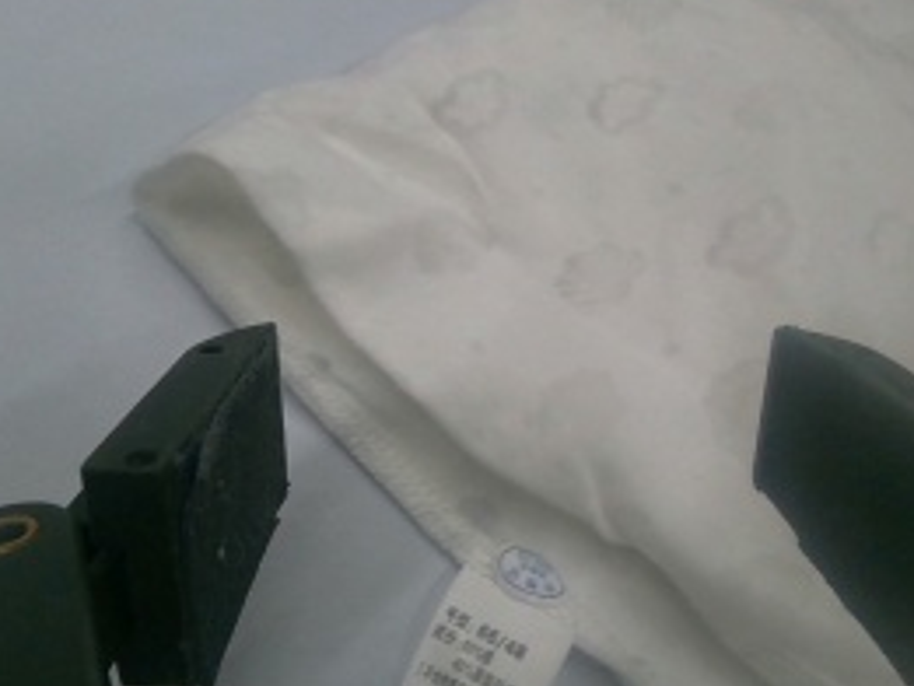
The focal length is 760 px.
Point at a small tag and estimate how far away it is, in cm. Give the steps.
Location: (492, 649)
Endpoints: (434, 615), (551, 678)
Size in the image = √((551 - 434)² + (678 - 615)²) = 133 px
Real size ≈ 2.2 cm
Depth = focal length × real size / size in the image = 760 × 2.2 / 133 = 12.6 cm
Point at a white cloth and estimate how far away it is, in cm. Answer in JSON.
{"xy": [442, 190], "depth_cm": 15.7}
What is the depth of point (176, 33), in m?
0.167
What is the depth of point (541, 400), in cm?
14.1
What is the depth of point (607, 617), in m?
0.134
